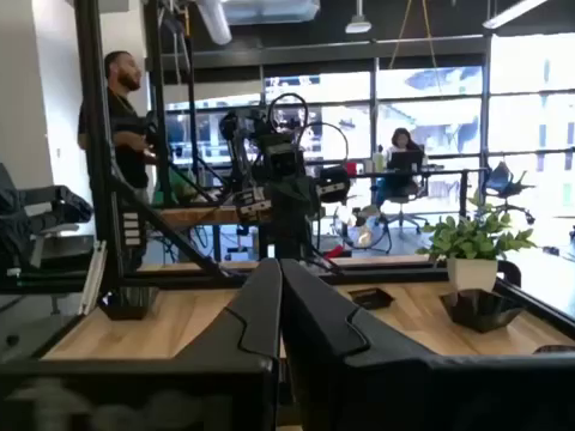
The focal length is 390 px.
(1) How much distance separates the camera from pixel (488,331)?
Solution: 58.3 cm
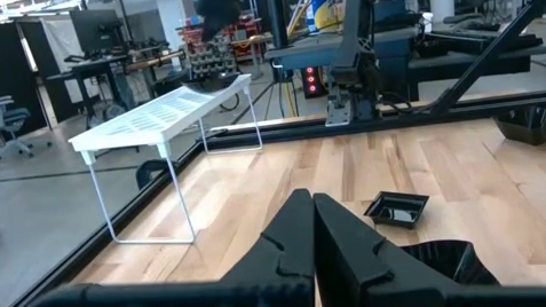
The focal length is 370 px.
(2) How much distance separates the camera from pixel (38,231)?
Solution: 251.3 cm
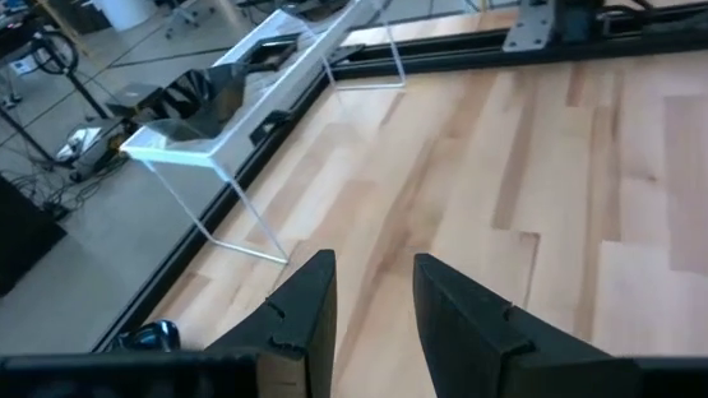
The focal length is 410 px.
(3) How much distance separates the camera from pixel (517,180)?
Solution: 41.3 cm
